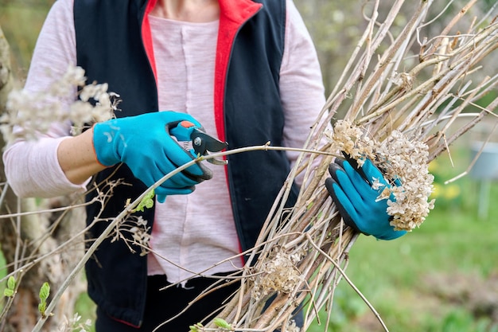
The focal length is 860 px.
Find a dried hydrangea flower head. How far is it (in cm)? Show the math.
Position in the image: (394, 170)
Endpoints: (345, 120), (428, 213)
Span in the image = √((428 − 345)² + (213 − 120)²) = 125 px
True span ≈ 16.0 cm
Depth = focal length × true span / span in the image = 860 × 16.0 / 125 = 110.1 cm
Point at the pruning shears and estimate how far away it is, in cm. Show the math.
Position in the image: (204, 142)
Endpoints: (180, 122), (227, 162)
Span in the image = √((227 − 180)² + (162 − 122)²) = 62 px
True span ≈ 8.4 cm
Depth = focal length × true span / span in the image = 860 × 8.4 / 62 = 116.5 cm
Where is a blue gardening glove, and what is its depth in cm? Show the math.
Position in the image: (150, 150)
Endpoints: (95, 126), (211, 175)
Span in the image = √((211 − 95)² + (175 − 126)²) = 126 px
True span ≈ 17.8 cm
Depth = focal length × true span / span in the image = 860 × 17.8 / 126 = 121.5 cm
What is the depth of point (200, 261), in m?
1.42
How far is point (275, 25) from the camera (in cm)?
141.6
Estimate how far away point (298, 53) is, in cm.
142.9
